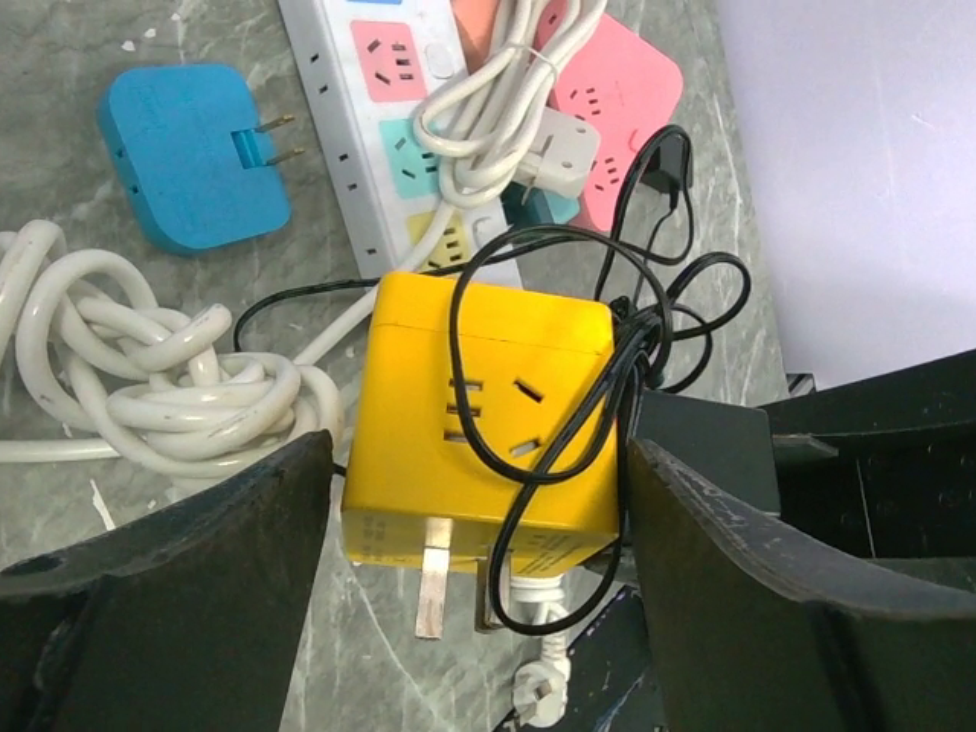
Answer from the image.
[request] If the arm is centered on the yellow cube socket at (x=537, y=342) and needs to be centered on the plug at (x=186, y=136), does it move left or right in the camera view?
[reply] left
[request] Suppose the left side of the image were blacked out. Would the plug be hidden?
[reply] yes
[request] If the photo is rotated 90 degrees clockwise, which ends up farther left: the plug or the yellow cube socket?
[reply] the yellow cube socket
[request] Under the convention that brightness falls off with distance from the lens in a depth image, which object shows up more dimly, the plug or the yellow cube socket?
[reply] the plug
